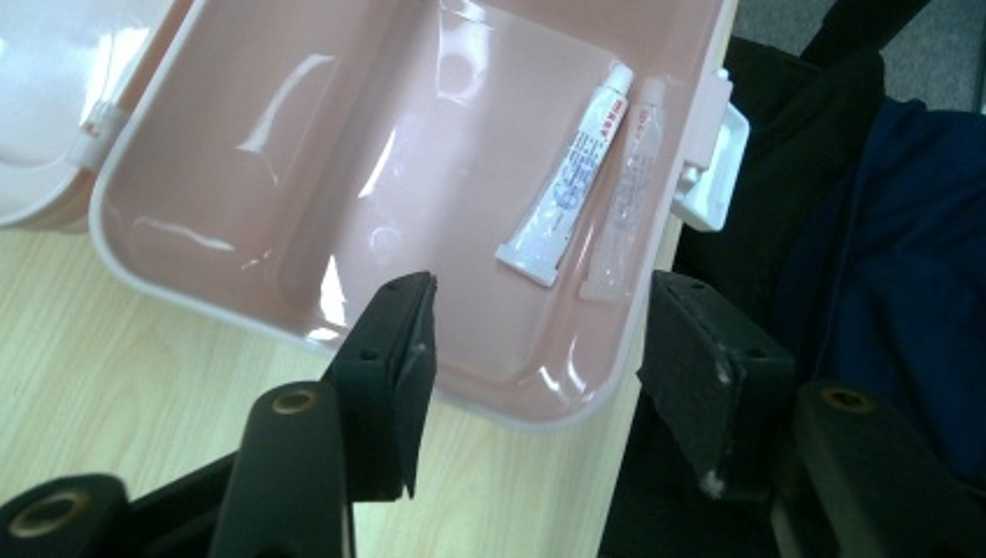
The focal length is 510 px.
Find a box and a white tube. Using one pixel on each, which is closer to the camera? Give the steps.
Box: at (233, 175), depth ≈ 20.3 cm
White tube: at (570, 175), depth ≈ 26.8 cm
Comparison: 20.3 < 26.8
Closer to the camera: box
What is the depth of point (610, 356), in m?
0.15
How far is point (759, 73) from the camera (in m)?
0.37
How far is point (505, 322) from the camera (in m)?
0.27
